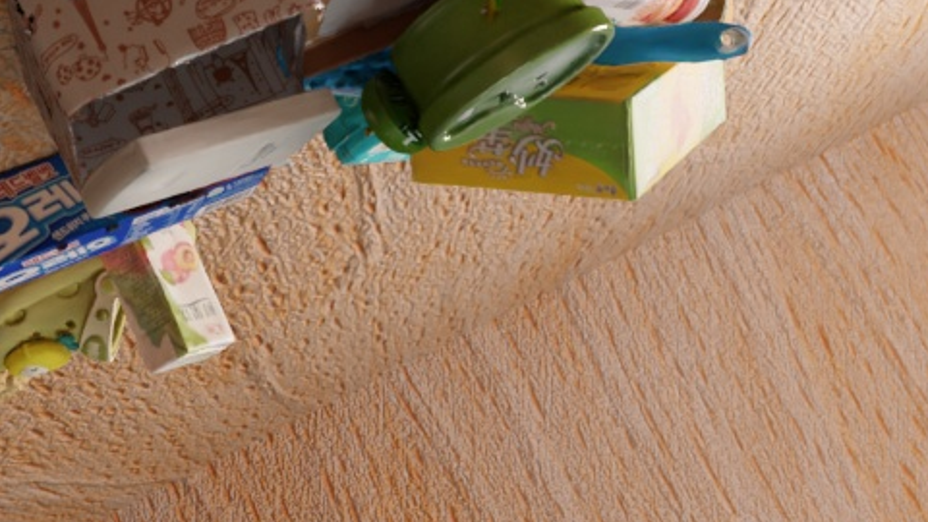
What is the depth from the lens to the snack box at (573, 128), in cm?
119.7
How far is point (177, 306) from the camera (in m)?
1.185
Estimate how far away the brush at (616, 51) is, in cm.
108.6
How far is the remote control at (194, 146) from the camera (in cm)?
86.9
